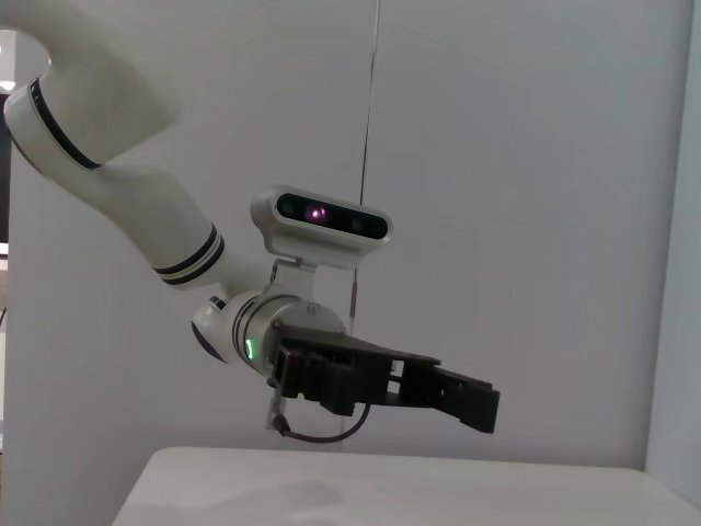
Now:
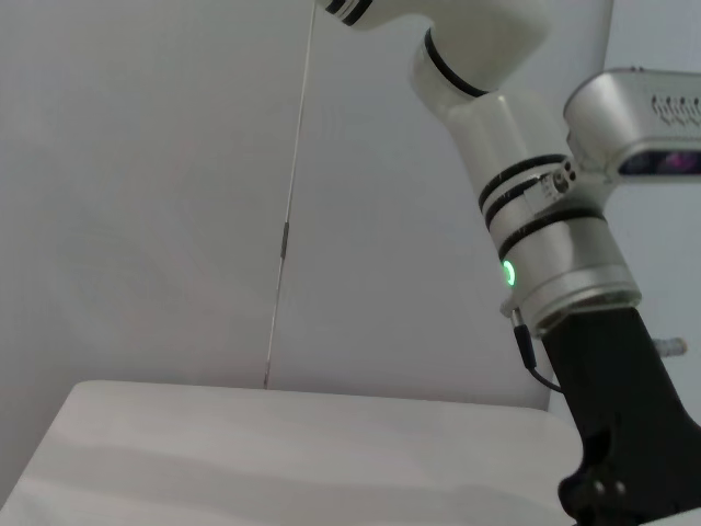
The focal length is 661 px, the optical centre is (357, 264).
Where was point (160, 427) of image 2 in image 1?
[231, 500]
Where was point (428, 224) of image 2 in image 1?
[501, 278]
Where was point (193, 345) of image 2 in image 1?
[265, 410]
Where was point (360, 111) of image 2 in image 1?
[423, 168]
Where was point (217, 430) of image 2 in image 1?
[287, 502]
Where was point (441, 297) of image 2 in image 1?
[519, 354]
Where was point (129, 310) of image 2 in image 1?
[203, 378]
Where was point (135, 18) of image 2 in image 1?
[199, 97]
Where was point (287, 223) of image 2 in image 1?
[353, 284]
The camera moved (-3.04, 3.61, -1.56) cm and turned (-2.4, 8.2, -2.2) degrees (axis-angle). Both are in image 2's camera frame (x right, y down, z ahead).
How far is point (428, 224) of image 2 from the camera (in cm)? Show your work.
Same point in image 1: (501, 278)
Lens distortion: small
Corrected for the turn = (501, 278) rotated by (2.4, -8.2, 2.2) degrees = (404, 254)
Shift in y = 254 − 224 = 30 px
Pixels from centre = 254 − 264 = -10 px
Depth = (focal length × move down − pixels from centre × move ahead) / shift = (661 × 3.61 − (-10) × (-1.56)) / 30 = (2386.21 − 15.6) / 30 = 2370.61 / 30 = 79.0 cm
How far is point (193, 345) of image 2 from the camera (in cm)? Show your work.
Same point in image 1: (265, 410)
Lens distortion: small
Corrected for the turn = (265, 410) rotated by (2.4, -8.2, 2.2) degrees = (162, 380)
Shift in y = 380 − 345 = 35 px
Pixels from centre = 380 − 264 = 116 px
Depth = (focal length × move down − pixels from centre × move ahead) / shift = (661 × 3.61 − 116 × (-1.56)) / 35 = (2386.21 − (-180.96)) / 35 = 2567.17 / 35 = 73.3 cm
